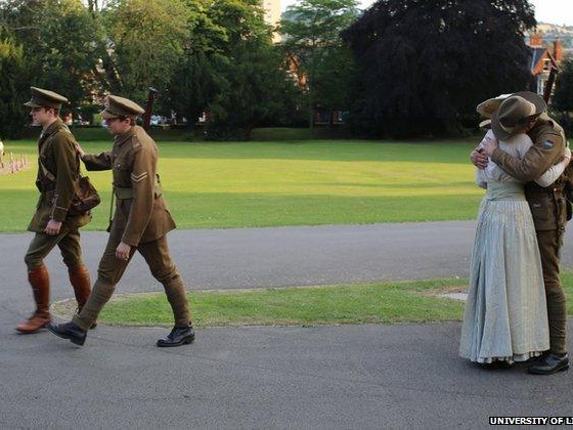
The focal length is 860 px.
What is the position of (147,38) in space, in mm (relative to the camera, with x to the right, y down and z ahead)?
(-11314, -14404, 70097)

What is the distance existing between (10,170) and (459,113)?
44761 millimetres

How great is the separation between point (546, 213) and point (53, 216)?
3.69 meters

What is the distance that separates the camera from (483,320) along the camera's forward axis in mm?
5766

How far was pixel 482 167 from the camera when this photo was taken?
232 inches

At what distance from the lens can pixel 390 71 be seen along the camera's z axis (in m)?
66.6

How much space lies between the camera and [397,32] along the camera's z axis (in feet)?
220

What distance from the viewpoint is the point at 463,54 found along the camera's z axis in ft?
211

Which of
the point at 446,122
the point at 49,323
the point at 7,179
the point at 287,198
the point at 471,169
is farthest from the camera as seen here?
the point at 446,122

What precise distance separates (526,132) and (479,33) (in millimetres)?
62840

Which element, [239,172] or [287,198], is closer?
[287,198]

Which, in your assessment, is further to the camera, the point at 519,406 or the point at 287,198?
the point at 287,198

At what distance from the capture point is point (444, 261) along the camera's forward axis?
11951mm

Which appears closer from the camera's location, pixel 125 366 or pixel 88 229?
pixel 125 366

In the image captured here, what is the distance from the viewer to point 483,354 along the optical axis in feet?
18.5

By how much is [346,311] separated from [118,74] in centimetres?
6842

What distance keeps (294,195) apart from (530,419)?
19.2 metres

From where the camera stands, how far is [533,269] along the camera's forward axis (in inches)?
225

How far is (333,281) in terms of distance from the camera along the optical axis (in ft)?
33.8

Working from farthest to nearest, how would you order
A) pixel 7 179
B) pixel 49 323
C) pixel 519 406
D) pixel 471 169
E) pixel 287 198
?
pixel 471 169
pixel 7 179
pixel 287 198
pixel 49 323
pixel 519 406

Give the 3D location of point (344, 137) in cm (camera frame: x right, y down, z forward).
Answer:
(509, -679, 7540)

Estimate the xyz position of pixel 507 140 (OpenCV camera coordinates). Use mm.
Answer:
(1496, -503, 5808)

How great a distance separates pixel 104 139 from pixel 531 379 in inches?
2639
